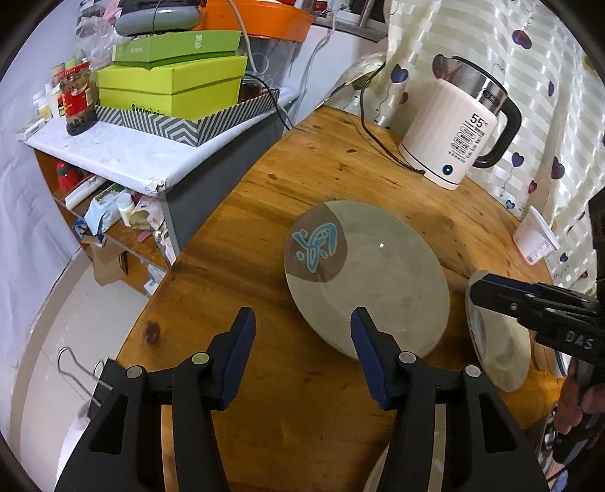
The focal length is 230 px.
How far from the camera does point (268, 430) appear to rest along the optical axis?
0.107 metres

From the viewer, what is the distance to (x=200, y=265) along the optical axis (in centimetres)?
16.0

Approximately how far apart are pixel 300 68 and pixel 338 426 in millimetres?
678

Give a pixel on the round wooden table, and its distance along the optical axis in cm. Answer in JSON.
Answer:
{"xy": [340, 163], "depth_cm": 29.2}

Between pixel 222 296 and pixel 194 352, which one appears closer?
pixel 194 352

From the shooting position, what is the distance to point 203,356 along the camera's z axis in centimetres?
7.3

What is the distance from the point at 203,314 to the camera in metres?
0.140

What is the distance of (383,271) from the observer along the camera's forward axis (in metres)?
0.187

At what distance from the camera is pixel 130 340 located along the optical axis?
0.375ft

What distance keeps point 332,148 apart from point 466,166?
0.827ft

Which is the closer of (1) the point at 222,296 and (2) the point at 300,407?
(2) the point at 300,407

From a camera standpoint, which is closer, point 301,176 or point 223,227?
point 223,227

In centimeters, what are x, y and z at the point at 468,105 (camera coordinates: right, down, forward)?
(26.3, -23.3, 23.6)

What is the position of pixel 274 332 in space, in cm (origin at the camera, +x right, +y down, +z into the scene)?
(-1.7, 5.2, 14.6)

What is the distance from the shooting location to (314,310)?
14.4cm

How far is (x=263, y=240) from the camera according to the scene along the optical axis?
18.7 cm

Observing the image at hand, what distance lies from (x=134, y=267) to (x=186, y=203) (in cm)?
63.1

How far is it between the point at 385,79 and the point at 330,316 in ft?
1.759

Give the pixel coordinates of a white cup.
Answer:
(535,242)
